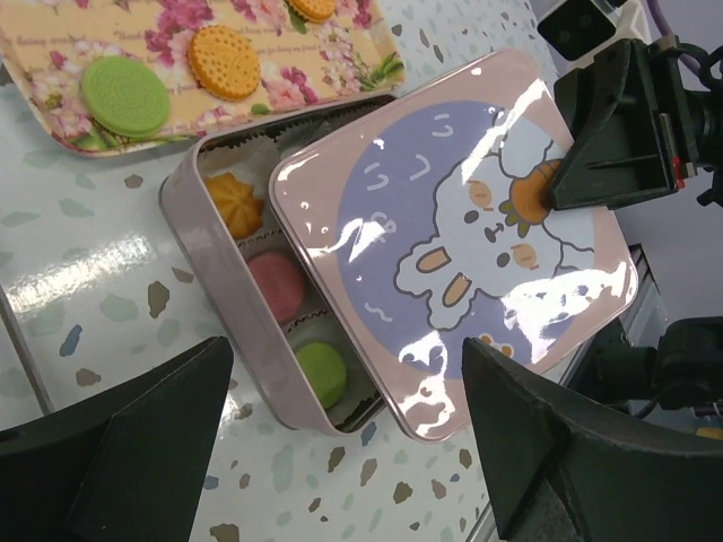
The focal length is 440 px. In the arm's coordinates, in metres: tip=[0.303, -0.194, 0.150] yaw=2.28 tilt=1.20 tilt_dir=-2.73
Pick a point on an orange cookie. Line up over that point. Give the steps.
Orange cookie: at (224, 62)
Where the gripper would land: (204, 365)
Error right in the picture ≈ -0.013 m (measured in the arm's xy plane; from this camera angle, the point appears right of the landing spot)
Error up in the picture ≈ 0.190 m
Picture right, in the arm's axes = (cos(yaw), sin(yaw)) = (cos(2.28), sin(2.28)) = (-0.651, 0.759)
Picture up, in the arm's axes = (-sin(yaw), cos(yaw)) = (-0.759, -0.651)
Move = error right × picture right + error up × picture up = -0.013 × (-0.651, 0.759) + 0.190 × (-0.759, -0.651) = (-0.136, -0.134) m
Target = tip + move = (0.303, -0.194) + (-0.136, -0.134) = (0.167, -0.328) m
Length of the move = √((-0.136)² + (-0.134)²) = 0.191 m
Lined up before the move (within 0.02 m)? 0.191 ≥ 0.02, so no
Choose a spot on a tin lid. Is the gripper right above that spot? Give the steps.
Tin lid: at (412, 215)
Where the gripper would land: (204, 365)
Error right in the picture ≈ 0.073 m
Error up in the picture ≈ 0.080 m
Picture right, in the arm's axes = (cos(yaw), sin(yaw)) = (cos(2.28), sin(2.28)) = (-0.651, 0.759)
Picture up, in the arm's axes = (-sin(yaw), cos(yaw)) = (-0.759, -0.651)
Move = error right × picture right + error up × picture up = 0.073 × (-0.651, 0.759) + 0.080 × (-0.759, -0.651) = (-0.108, 0.003) m
Target = tip + move = (0.303, -0.194) + (-0.108, 0.003) = (0.195, -0.191) m
Length of the move = √((-0.108)² + 0.003²) = 0.108 m
Lined up (within 0.02 m)? 0.108 ≥ 0.02, so no
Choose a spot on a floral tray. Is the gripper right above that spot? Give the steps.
Floral tray: at (337, 59)
Where the gripper would land: (204, 365)
Error right in the picture ≈ 0.081 m
Error up in the picture ≈ 0.253 m
Picture right, in the arm's axes = (cos(yaw), sin(yaw)) = (cos(2.28), sin(2.28)) = (-0.651, 0.759)
Picture up, in the arm's axes = (-sin(yaw), cos(yaw)) = (-0.759, -0.651)
Move = error right × picture right + error up × picture up = 0.081 × (-0.651, 0.759) + 0.253 × (-0.759, -0.651) = (-0.245, -0.103) m
Target = tip + move = (0.303, -0.194) + (-0.245, -0.103) = (0.058, -0.297) m
Length of the move = √((-0.245)² + (-0.103)²) = 0.266 m
Lined up (within 0.02 m)? 0.266 ≥ 0.02, so no
